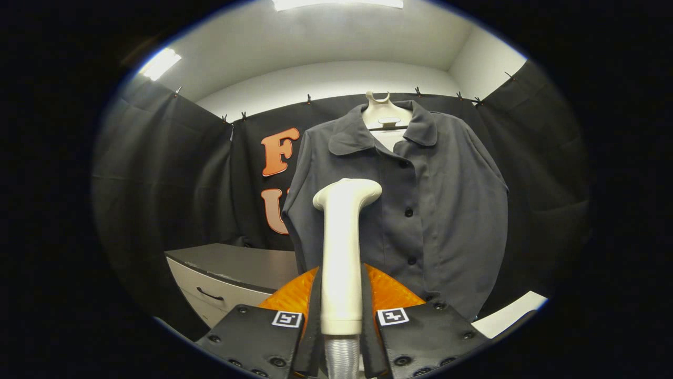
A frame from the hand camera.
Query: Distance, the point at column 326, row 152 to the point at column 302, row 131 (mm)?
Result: 860 mm
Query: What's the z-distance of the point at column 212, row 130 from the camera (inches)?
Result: 34.5 in
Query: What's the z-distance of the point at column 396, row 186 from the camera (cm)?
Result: 27.2 cm
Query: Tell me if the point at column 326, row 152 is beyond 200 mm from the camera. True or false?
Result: true
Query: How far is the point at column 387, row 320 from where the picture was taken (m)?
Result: 0.058 m
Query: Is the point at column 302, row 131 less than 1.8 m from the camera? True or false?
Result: true
